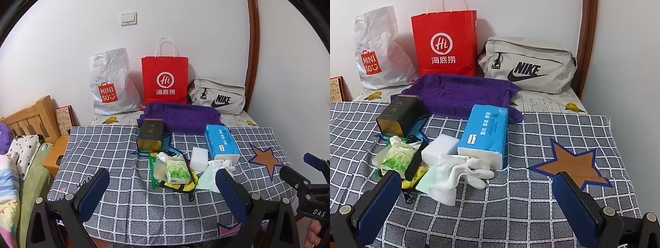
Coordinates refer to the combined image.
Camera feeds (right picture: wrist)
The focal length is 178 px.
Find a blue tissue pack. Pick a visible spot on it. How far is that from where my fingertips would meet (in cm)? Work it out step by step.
Where the fingertips would meet: pixel (478, 169), depth ≈ 12.9 cm
Blue tissue pack: pixel (484, 134), depth ≈ 35.8 cm
Ahead = object depth − fingertip depth = 35.8 − 12.9 = 22.9 cm
Right of the fingertips ≈ 1.4 cm
Down from the fingertips ≈ -0.8 cm
Straight-line distance = √(ahead² + right² + down²) = √(22.9² + 1.4² + (-0.8)²) = 23.0 cm
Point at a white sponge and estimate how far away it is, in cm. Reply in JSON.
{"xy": [439, 148], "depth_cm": 36.1}
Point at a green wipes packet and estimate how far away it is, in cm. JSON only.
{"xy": [396, 159], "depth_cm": 31.6}
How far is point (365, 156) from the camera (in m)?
0.361
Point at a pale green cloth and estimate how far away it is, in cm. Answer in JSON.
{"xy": [428, 179], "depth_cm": 29.8}
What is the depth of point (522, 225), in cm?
25.8
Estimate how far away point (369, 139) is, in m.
0.421
